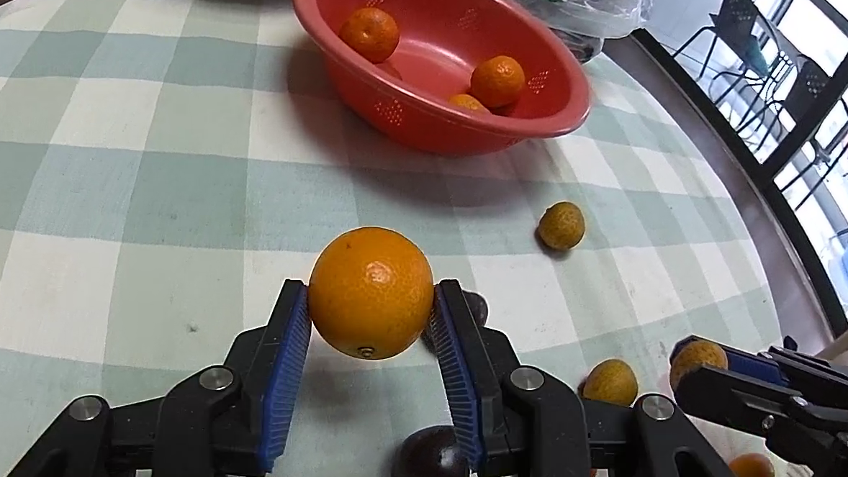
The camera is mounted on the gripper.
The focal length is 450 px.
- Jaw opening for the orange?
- It's about 34 millimeters across.
